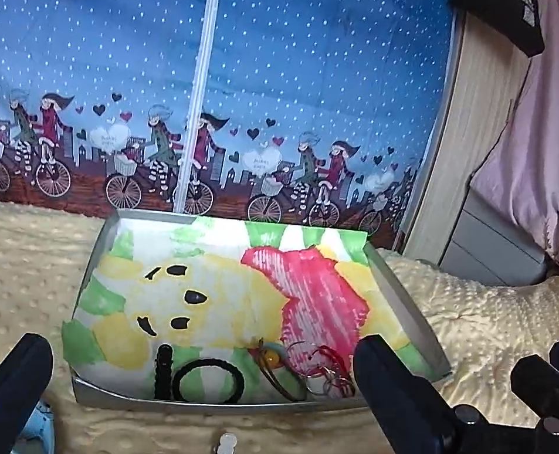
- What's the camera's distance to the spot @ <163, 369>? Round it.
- About 27 cm
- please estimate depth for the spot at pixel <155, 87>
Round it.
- About 76 cm
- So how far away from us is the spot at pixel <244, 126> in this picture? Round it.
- About 86 cm
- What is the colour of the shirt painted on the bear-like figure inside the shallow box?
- Pinkish red
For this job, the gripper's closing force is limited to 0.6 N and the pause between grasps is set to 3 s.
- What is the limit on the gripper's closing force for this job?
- 0.6 N
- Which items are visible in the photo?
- The photo shows a shallow box with a painted interior, several bracelet-like or cord-like items, a cream textured cover, a blue patterned curtain-like fabric, a pink fabric and dark gripper parts.
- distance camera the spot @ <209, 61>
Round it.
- About 78 cm
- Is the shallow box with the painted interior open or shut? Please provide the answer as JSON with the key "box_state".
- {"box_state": "open"}
